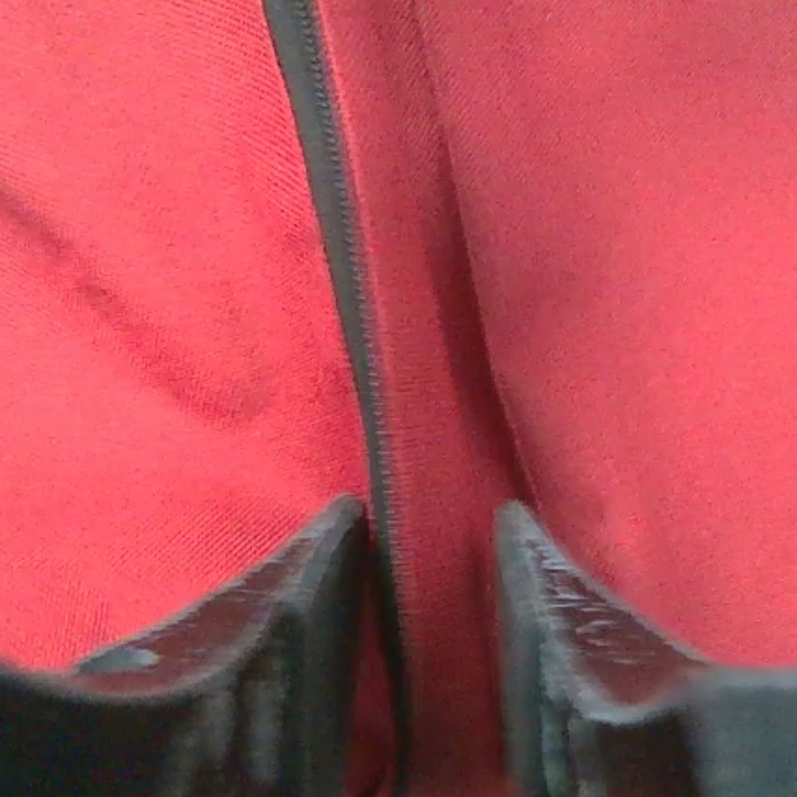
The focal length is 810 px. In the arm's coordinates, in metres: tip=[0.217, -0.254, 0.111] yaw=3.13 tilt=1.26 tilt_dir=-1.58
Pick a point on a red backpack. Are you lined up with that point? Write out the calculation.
Red backpack: pixel (176, 252)
Where the gripper would land if it went straight down: (429, 515)
Gap right in the picture: about -0.060 m
Gap up in the picture: about 0.063 m
Picture right, in the arm's axes = (cos(yaw), sin(yaw)) = (cos(3.13), sin(3.13)) = (-1.000, 0.012)
Picture up, in the arm's axes = (-sin(yaw), cos(yaw)) = (-0.012, -1.000)
Move = gap right * picture right + gap up * picture up = -0.060 * (-1.000, 0.012) + 0.063 * (-0.012, -1.000) = (0.059, -0.064) m
Goal = tip + move = (0.217, -0.254) + (0.059, -0.064) = (0.276, -0.318) m
Distance to move = sqrt(0.059^2 + (-0.064)^2) = 0.087 m
Lined up (within 0.02 m)? 0.087 >= 0.02, so no
